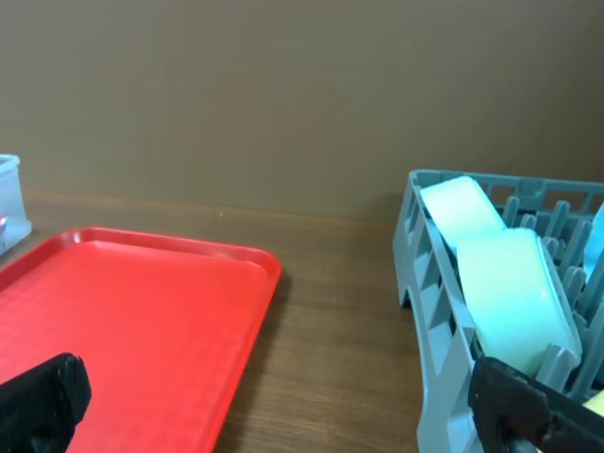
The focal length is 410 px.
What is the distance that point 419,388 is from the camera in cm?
33.6

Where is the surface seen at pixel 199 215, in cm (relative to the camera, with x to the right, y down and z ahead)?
(-15.6, -1.6, 61.1)

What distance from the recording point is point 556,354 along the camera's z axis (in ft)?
0.817

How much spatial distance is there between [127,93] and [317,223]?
1.114ft

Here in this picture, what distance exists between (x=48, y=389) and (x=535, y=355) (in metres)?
0.268

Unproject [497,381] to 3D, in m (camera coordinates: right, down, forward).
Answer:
(0.040, 0.032, 0.087)

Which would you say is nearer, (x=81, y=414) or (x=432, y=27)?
(x=81, y=414)

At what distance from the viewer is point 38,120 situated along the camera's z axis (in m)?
0.617

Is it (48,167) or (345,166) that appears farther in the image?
(48,167)

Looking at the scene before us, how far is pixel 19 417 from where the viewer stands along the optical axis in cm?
6.8

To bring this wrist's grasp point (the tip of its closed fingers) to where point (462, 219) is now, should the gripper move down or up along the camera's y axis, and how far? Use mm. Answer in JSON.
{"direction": "up", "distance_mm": 41}

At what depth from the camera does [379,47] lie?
0.526 metres

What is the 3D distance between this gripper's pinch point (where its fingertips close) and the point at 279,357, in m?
0.275

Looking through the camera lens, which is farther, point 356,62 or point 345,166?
point 345,166

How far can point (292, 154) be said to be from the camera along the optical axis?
59.9 cm

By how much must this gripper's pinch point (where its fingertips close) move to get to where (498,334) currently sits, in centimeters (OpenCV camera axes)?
(12.9, 3.3, 16.8)

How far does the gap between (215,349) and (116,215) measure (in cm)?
33.7

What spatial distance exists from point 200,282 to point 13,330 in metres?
0.183

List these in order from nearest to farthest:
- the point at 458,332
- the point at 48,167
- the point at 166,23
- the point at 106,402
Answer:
the point at 458,332
the point at 106,402
the point at 166,23
the point at 48,167

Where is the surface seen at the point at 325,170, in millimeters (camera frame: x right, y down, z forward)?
(33, -82, 604)

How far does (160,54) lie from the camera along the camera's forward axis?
1.823ft

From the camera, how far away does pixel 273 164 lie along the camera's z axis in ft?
1.998

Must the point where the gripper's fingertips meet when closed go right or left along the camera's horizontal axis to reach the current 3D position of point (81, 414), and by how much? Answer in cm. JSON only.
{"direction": "left", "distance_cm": 4.5}

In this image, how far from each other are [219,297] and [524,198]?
38.9 cm

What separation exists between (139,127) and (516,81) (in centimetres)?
52.5

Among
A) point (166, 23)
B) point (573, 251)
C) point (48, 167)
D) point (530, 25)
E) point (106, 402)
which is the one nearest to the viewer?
point (106, 402)

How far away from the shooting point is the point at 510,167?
577 mm
